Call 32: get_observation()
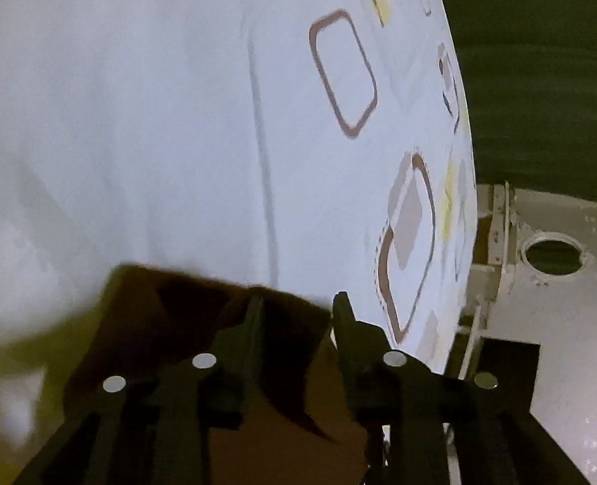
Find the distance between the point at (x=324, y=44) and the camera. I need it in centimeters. 21.4 centimetres
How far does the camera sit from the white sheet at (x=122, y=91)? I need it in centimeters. 10.2 centimetres
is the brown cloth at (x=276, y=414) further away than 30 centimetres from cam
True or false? false
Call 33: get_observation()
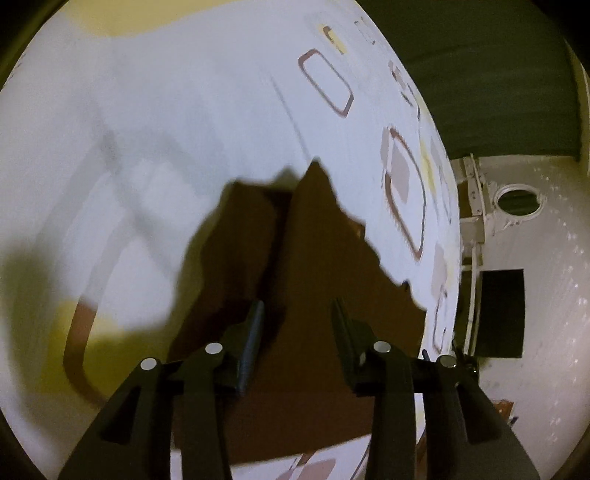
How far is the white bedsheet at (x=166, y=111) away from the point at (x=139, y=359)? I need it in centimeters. 16.9 centimetres
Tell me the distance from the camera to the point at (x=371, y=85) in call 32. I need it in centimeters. 29.0 centimetres
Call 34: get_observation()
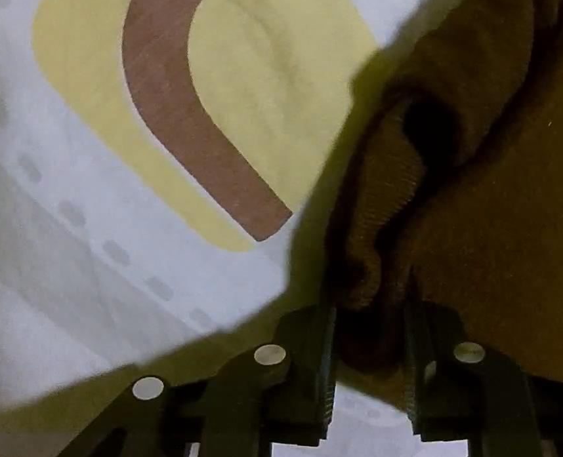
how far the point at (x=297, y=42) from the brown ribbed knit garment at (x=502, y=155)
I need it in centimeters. 6.9 centimetres
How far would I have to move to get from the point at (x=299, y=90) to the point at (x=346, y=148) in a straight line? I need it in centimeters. 2.2 centimetres
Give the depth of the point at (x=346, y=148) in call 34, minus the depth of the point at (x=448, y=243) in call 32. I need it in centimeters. -62.0 centimetres
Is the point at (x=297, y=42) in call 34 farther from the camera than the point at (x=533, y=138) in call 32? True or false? false
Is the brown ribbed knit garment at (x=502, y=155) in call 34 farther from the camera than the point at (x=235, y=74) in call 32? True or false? false
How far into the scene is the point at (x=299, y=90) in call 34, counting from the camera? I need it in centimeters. 9.7 centimetres
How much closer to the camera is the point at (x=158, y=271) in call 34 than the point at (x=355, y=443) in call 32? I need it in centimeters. 9.6 centimetres
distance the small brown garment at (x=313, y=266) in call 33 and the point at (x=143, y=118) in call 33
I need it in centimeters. 17.8 centimetres
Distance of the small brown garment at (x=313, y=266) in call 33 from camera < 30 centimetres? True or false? true
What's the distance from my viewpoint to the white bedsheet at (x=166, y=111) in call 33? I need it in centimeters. 12.1 centimetres
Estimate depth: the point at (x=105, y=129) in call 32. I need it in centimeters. 10.0 centimetres
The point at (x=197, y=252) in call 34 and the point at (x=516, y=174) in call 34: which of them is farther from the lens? the point at (x=516, y=174) in call 34
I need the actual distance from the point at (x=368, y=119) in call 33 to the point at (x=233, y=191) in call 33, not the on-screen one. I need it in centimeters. 31.2 centimetres
